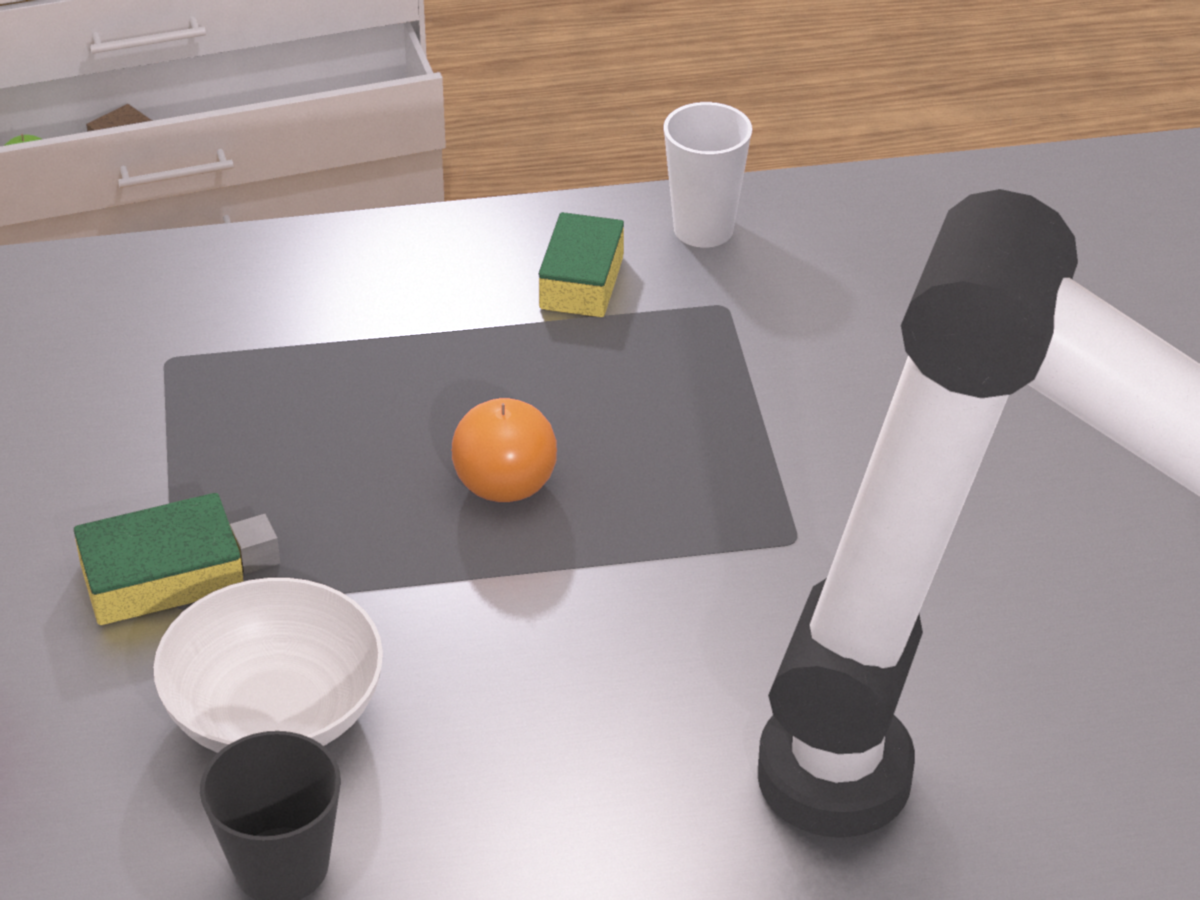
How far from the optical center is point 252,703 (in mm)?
1743

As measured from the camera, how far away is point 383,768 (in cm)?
170.5

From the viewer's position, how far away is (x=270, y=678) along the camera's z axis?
1.760 metres

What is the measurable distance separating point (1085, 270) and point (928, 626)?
0.452 m

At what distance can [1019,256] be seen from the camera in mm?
1345

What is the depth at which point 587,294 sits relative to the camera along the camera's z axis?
204.5 cm

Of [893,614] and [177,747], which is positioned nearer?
[893,614]

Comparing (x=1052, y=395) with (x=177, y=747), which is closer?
(x=1052, y=395)

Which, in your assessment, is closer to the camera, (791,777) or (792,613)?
(791,777)

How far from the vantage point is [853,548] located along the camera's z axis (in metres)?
1.517

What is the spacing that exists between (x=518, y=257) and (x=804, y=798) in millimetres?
654

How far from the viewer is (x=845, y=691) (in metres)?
1.571

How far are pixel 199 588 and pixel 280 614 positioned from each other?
74 millimetres

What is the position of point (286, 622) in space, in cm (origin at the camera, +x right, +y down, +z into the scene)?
(-22.6, 12.4, 177.7)

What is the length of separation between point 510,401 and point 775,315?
0.970 ft

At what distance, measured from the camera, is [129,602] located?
1.794 m

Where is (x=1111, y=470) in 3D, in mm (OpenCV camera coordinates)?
(400, 16, 1929)

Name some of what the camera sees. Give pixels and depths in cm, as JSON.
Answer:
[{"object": "bowl", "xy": [268, 662], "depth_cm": 177.0}, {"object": "cup", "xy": [706, 170], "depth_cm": 206.5}]
